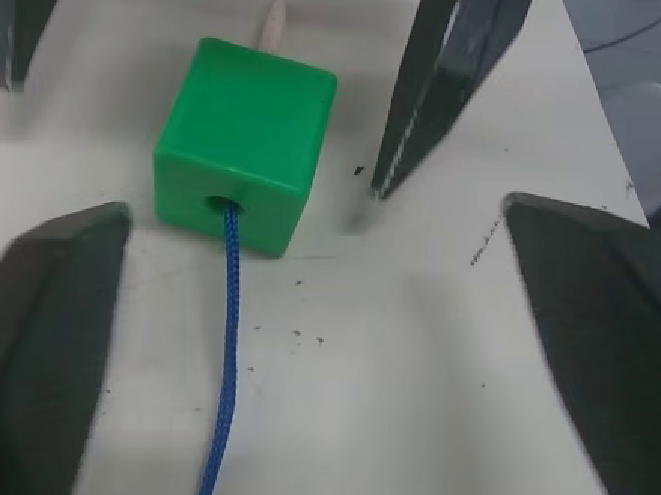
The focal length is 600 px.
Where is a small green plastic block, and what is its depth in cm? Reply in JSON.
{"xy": [243, 134], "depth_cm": 10.8}
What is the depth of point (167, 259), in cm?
12.1
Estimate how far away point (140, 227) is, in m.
0.123
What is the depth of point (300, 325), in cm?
11.7
